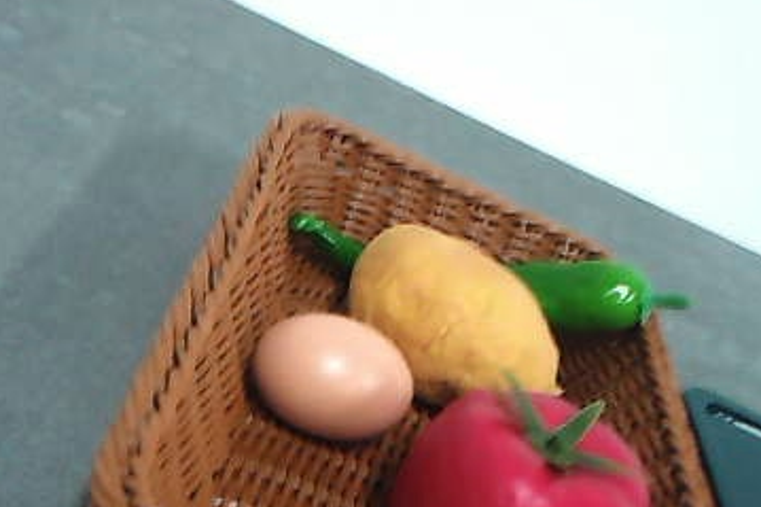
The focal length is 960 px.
**Question:** Is the 4 cm opening of the gripper wide enough for the pale pink fruit at pixel <329, 374>? Format: JSON
**Answer:** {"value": false}

**Question:** Imagine sliding the pale pink fruit at pixel <329, 374> to where the orange-yellow fruit at pixel <454, 317> is: how far left/right, up/down and forward/back does it go, by the camera's axes? Give it in cm. Positive means right and up and forward. Format: JSON
**Answer:** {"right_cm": 4.7, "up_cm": 2.0, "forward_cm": 3.4}

**Question:** Could you check if the pale pink fruit at pixel <329, 374> is to the left or right of the green pepper at pixel <583, 293> in this image? Format: JSON
**Answer:** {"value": "left"}

**Question:** From the pale pink fruit at pixel <329, 374>, is the green pepper at pixel <583, 293> down or up in the frame? Format: JSON
**Answer:** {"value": "up"}

